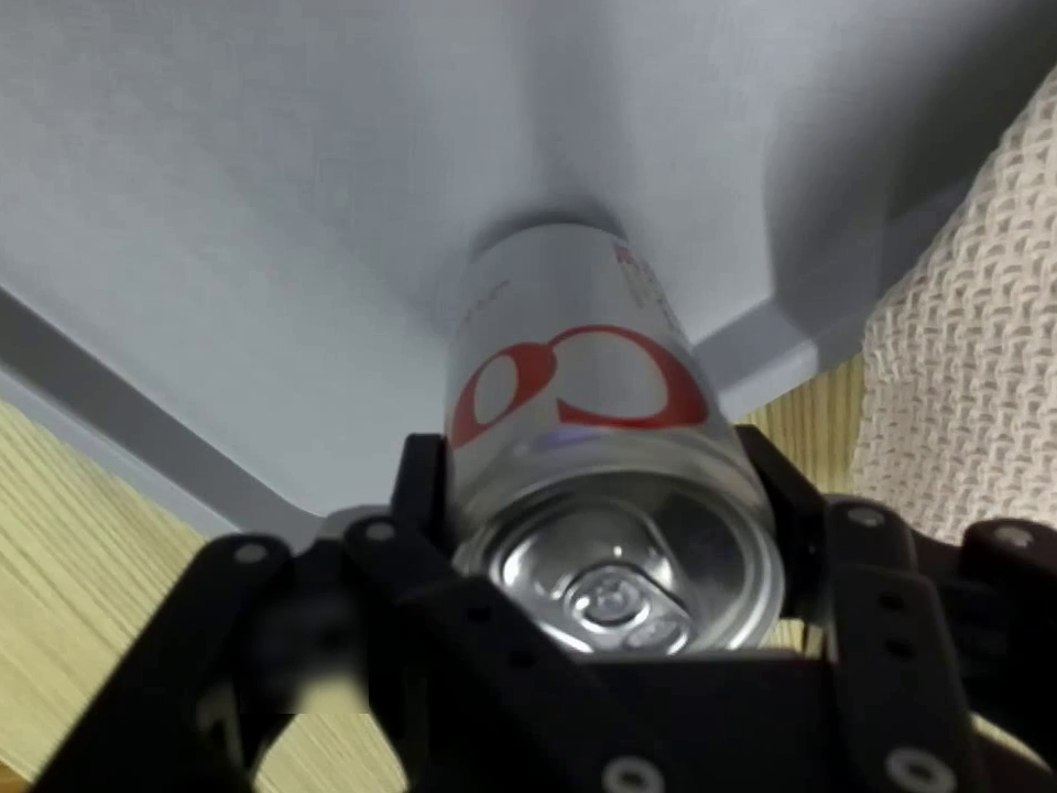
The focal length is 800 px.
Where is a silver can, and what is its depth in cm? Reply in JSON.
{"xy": [613, 516], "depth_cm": 13.0}
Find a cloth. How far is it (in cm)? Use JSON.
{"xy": [994, 425], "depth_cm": 17.0}
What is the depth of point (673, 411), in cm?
13.9
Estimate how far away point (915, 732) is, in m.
0.073
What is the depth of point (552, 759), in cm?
7.0
